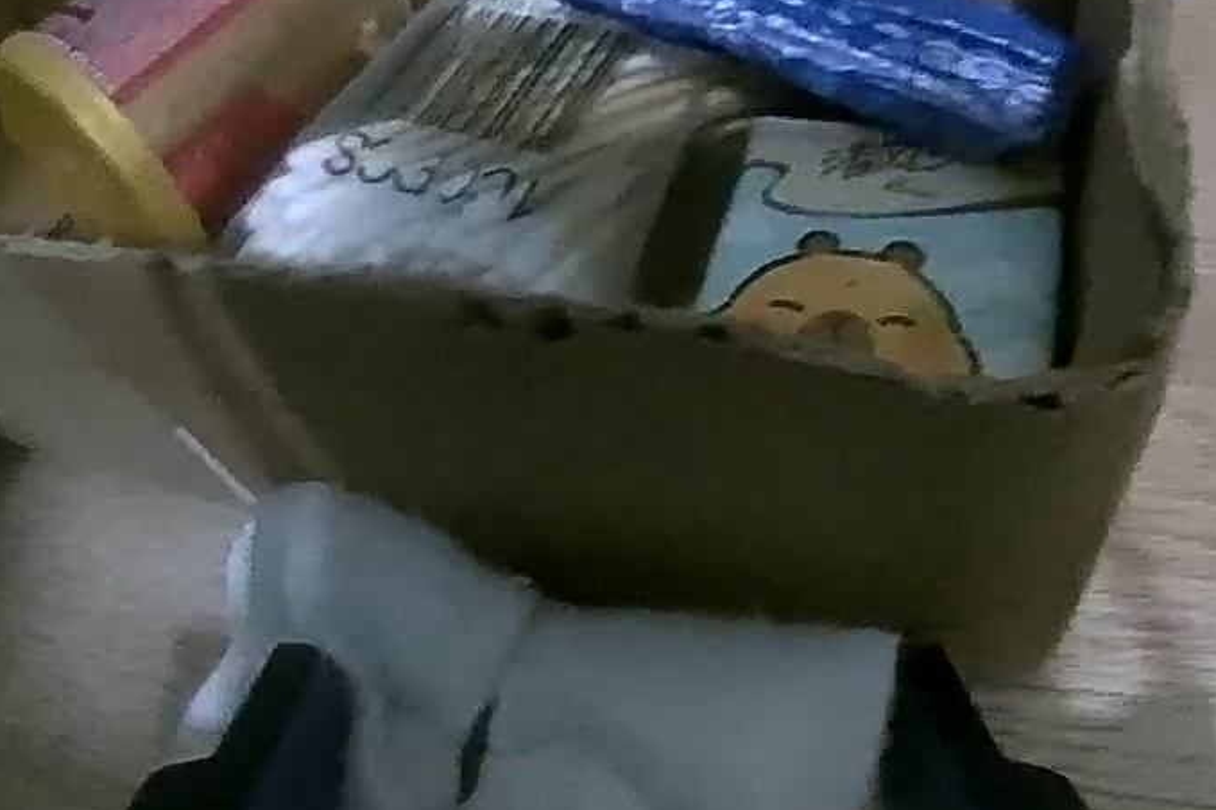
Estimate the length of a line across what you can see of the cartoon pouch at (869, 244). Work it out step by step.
Real span ≈ 5.3 cm
Edge pixels: (668, 206), (1057, 281)
Span in the image = √((1057 − 668)² + (281 − 206)²) = 396 px
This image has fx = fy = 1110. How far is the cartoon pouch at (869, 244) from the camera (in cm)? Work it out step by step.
Distance from the camera = focal length × real span / span in the image = 1110 × 5.3 / 396 = 14.9 cm
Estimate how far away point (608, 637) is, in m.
0.114
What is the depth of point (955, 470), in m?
0.089
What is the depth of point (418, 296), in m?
0.090
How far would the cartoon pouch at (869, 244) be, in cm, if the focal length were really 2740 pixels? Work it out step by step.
Distance from the camera = focal length × real span / span in the image = 2740 × 5.3 / 396 = 36.7 cm
